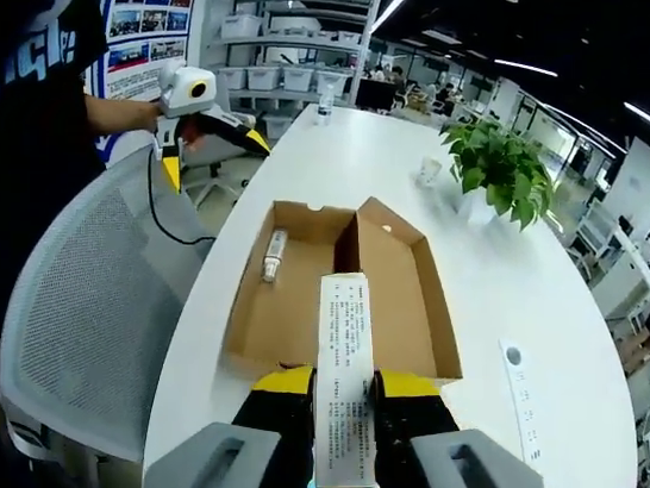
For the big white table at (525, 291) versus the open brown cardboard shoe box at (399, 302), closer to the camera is the open brown cardboard shoe box.
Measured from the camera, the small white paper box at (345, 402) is 0.093 metres away.
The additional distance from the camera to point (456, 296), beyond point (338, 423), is 0.364 metres.
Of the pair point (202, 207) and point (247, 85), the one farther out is point (247, 85).
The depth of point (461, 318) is 0.412 metres.
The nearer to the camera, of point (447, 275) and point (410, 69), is point (447, 275).
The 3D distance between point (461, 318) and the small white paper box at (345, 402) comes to 0.411 metres.
